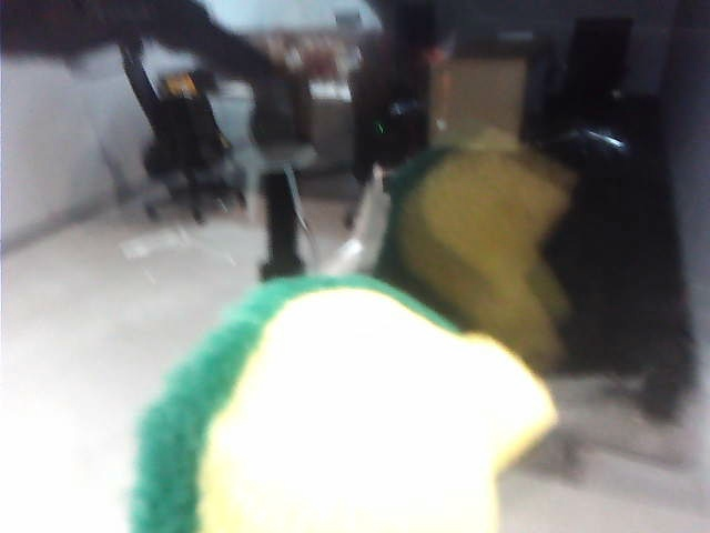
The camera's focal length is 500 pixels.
point (109, 433) distance from lens (centimeters) = 80.1
d(point (637, 393), point (112, 430)) (centimeters) = 82.5
farther object (point (176, 351) | point (637, 393)) = point (176, 351)
point (112, 430) distance from lens (centimeters) = 80.8
depth diff point (146, 373) - point (527, 486) (centimeters) = 25.6
point (84, 479) depth (from camera) (centimeters) = 72.5
3D distance between point (176, 351) and point (109, 433) (centimeters) = 21.6
